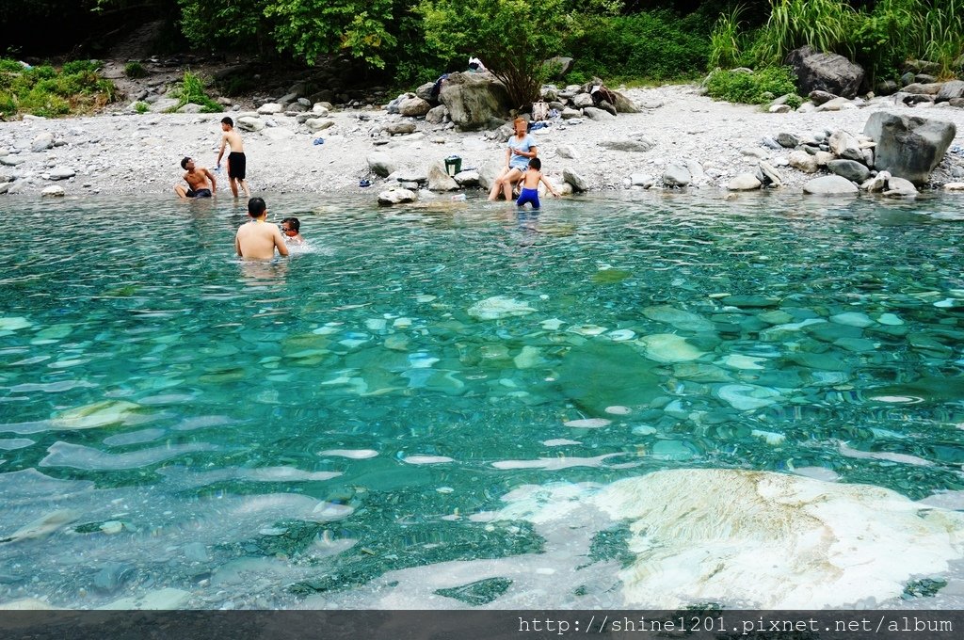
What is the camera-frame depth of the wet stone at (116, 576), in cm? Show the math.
Edge pixels: (96, 590), (132, 564)
Physical size across the view ≈ 15.2 cm
Apparent size = sqrt((132 - 96)^2 + (590 - 564)^2) = 44 px
Focal length ≈ 740 px
Distance = focal length * physical size / apparent size = 740 * 15.2 / 44 = 255.6 cm
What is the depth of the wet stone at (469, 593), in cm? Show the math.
Edge pixels: (440, 595), (511, 579)
Physical size across the view ≈ 23.9 cm
Apparent size = sqrt((511 - 440)^2 + (595 - 579)^2) = 73 px
Distance = focal length * physical size / apparent size = 740 * 23.9 / 73 = 242.3 cm
